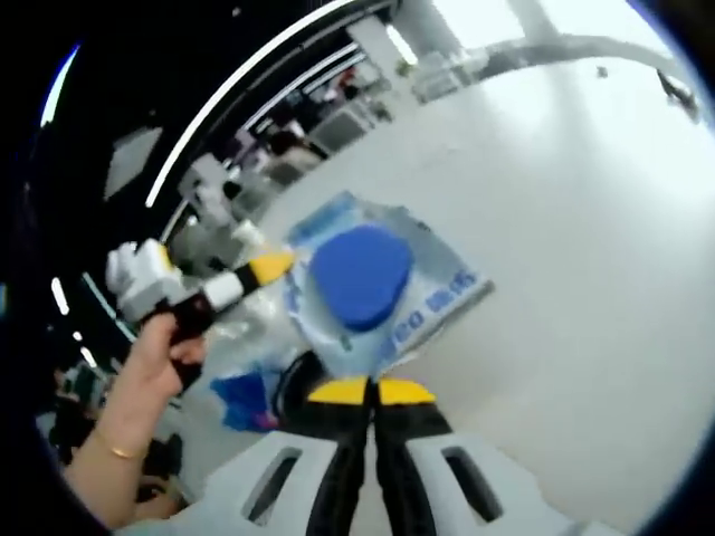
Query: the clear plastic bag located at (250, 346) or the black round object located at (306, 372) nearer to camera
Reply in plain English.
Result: Between the clear plastic bag located at (250, 346) and the black round object located at (306, 372), the one that comes first in depth is the black round object.
